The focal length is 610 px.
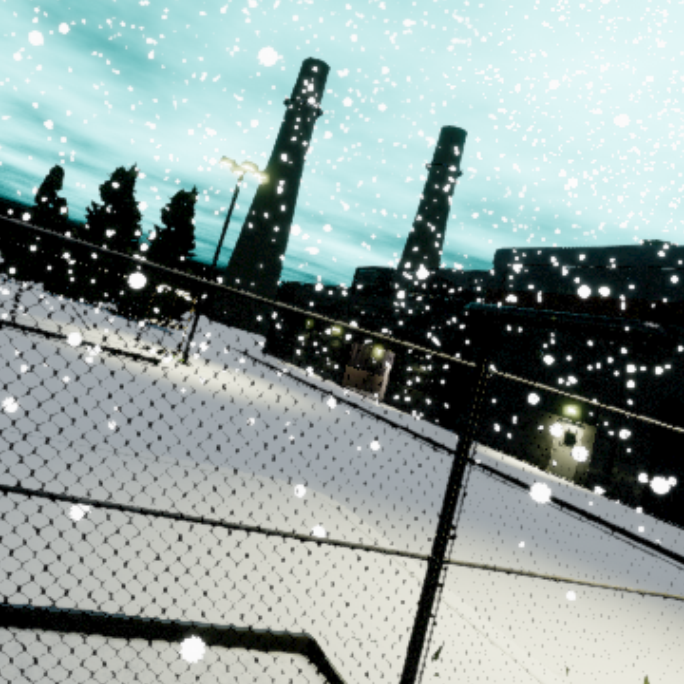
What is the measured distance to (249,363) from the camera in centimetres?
4370

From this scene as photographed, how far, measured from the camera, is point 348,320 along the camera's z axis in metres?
50.2

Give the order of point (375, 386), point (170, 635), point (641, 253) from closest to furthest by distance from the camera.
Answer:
point (170, 635) → point (641, 253) → point (375, 386)

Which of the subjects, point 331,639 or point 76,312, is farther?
point 76,312

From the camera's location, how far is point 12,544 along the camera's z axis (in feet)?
19.7

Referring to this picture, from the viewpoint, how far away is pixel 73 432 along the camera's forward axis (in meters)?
11.6

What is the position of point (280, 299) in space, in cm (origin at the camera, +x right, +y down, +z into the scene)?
(-671, -481, 6382)

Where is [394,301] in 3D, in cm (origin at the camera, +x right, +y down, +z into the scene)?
(364, -329, 4529)

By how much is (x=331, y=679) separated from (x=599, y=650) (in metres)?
5.29

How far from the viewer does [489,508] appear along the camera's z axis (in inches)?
699

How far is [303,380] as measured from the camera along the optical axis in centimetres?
4013

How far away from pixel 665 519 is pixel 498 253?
16.2 metres

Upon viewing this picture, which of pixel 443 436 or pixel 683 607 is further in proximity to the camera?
pixel 443 436

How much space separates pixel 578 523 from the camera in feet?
65.7

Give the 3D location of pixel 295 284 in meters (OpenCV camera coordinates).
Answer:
(-4.92, -6.17, 61.36)

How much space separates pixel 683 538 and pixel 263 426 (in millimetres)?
13851

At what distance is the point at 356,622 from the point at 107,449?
5.15m

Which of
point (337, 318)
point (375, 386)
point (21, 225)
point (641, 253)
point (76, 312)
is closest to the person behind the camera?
point (21, 225)

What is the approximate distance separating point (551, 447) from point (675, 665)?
21696mm

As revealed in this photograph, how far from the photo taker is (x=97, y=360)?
22.0 m

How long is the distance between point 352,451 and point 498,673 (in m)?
12.9

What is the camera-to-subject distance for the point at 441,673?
660 cm

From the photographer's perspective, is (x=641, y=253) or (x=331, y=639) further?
(x=641, y=253)
